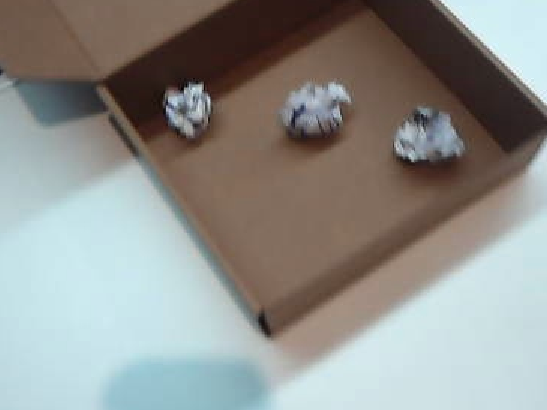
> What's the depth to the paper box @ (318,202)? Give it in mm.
441 mm.
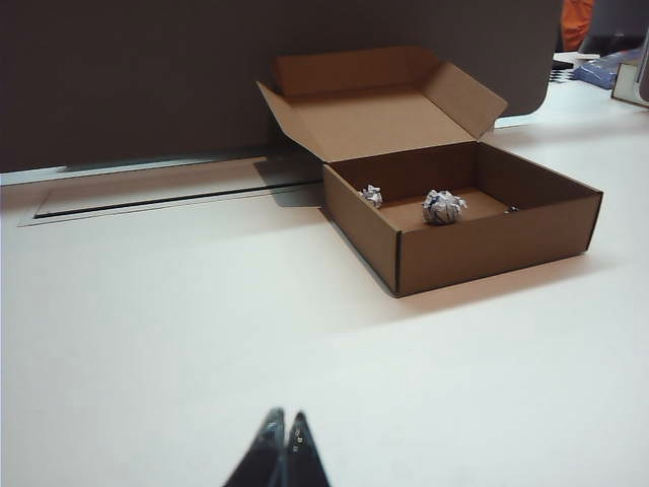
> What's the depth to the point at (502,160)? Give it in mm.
529 mm.
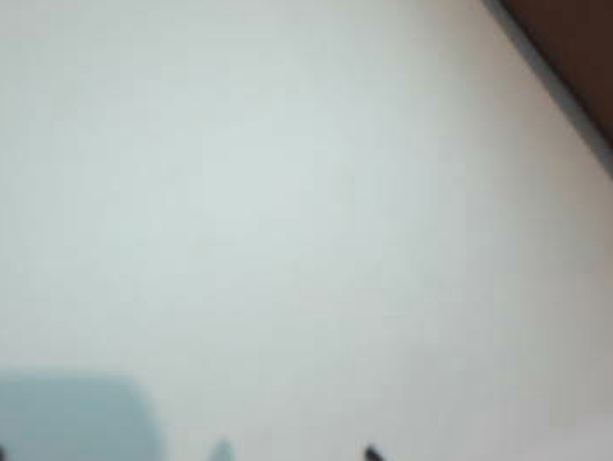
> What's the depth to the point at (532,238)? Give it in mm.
227 mm.
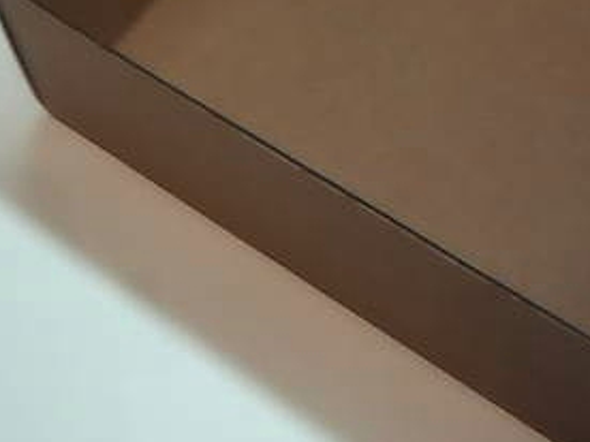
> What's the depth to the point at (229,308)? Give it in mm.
239 mm.
